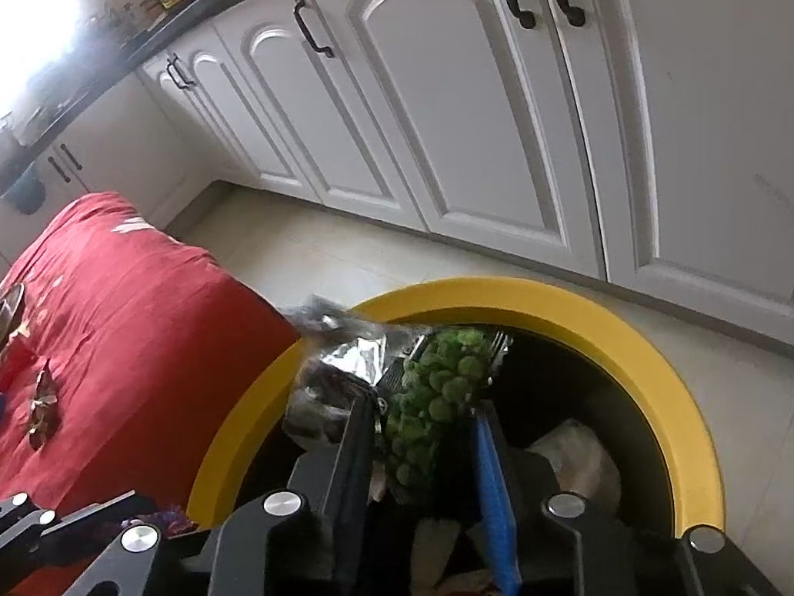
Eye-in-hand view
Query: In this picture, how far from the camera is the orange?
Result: not in the image
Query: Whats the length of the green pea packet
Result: 4.2 centimetres
